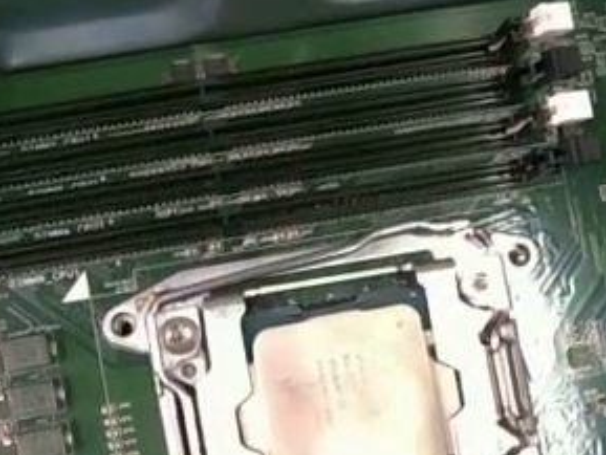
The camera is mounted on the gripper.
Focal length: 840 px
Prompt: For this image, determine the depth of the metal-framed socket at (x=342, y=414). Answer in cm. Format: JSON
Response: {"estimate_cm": 18.1}

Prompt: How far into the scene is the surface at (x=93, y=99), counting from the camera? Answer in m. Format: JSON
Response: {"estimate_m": 0.192}

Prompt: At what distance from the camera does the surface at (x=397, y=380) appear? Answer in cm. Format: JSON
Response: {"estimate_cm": 18.4}

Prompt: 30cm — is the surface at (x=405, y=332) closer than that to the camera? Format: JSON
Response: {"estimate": true}

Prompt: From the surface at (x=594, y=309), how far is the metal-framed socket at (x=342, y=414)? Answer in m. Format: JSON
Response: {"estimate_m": 0.067}

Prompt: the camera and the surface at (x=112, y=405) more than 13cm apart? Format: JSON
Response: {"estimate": true}

